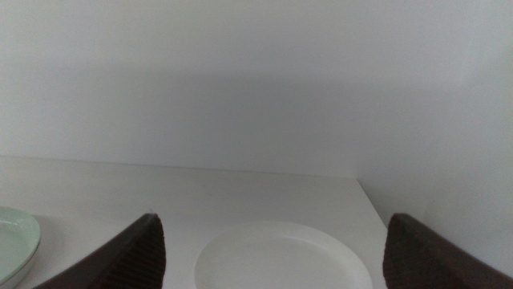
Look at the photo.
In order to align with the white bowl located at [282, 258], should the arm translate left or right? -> Confirmed: right.
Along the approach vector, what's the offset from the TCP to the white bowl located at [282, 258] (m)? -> 0.257 m along the approach axis.
